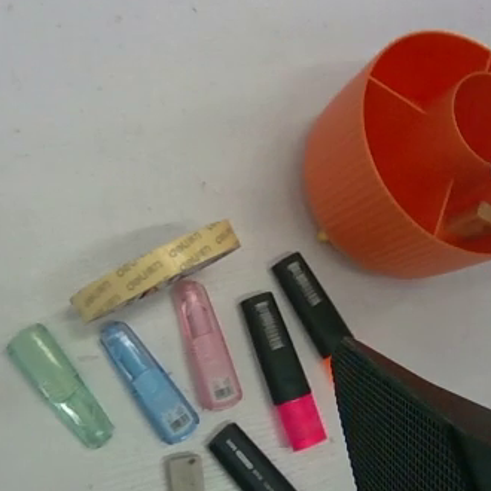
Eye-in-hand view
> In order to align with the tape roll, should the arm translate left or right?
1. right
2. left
1
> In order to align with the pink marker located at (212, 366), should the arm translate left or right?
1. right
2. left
1
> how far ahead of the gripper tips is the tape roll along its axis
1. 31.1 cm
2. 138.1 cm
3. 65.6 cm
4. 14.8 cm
4
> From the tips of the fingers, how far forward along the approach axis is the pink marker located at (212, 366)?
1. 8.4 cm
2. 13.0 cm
2
